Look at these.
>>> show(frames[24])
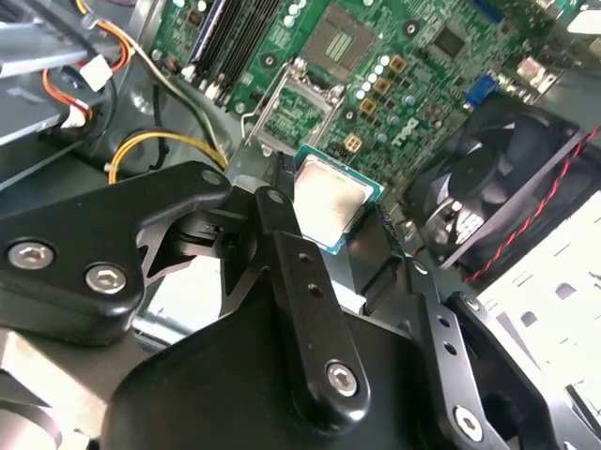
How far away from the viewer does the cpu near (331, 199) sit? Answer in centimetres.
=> 15.1 cm
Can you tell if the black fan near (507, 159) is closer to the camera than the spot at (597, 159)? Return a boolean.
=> false
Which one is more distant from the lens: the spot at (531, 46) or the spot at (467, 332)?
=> the spot at (531, 46)
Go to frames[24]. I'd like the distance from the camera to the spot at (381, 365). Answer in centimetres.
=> 8.0 cm
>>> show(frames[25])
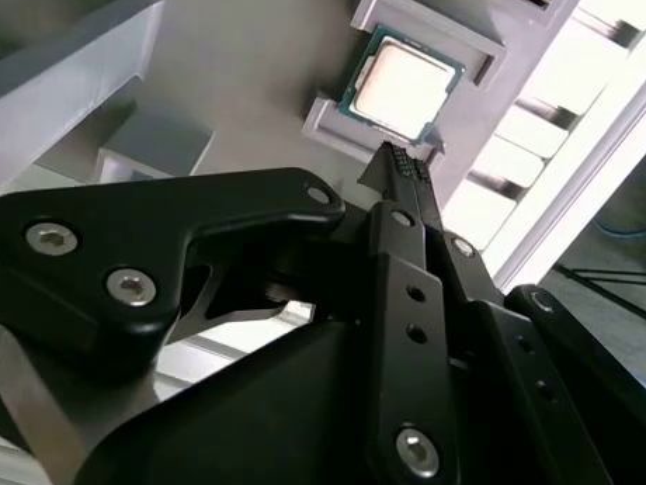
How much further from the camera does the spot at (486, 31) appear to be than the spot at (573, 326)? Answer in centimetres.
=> 9.3 cm
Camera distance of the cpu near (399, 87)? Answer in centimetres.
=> 20.9 cm
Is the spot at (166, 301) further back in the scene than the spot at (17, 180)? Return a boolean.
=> false
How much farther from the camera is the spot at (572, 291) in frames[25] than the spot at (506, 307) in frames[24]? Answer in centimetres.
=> 117.0 cm
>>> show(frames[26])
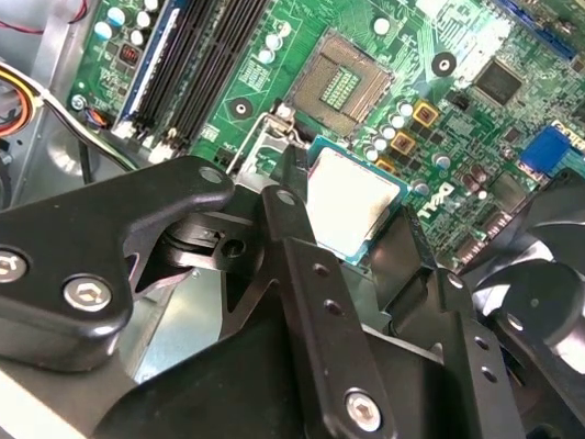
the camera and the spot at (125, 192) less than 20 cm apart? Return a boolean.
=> true
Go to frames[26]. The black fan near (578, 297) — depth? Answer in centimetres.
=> 14.9 cm
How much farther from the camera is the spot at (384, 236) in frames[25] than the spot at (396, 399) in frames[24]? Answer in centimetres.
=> 3.6 cm
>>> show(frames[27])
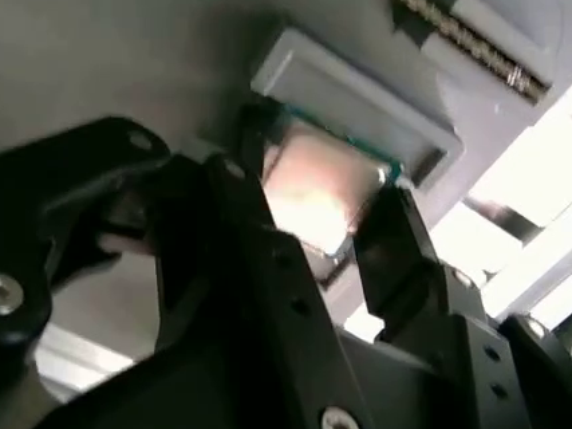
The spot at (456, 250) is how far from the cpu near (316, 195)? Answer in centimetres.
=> 6.5 cm
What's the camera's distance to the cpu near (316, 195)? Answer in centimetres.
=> 14.4 cm
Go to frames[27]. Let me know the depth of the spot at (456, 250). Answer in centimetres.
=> 18.2 cm
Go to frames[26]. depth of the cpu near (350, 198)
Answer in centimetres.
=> 15.0 cm
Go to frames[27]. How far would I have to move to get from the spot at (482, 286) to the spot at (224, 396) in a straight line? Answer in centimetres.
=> 14.6 cm
